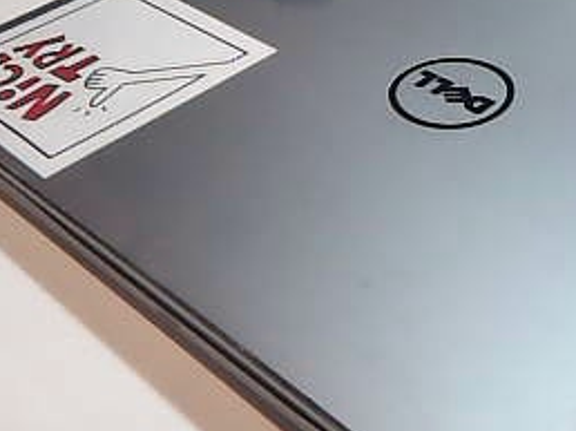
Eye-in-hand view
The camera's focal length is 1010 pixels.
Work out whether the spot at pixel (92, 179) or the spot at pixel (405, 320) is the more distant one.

the spot at pixel (92, 179)

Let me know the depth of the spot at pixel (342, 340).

245 mm

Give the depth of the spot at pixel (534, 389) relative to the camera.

226 mm

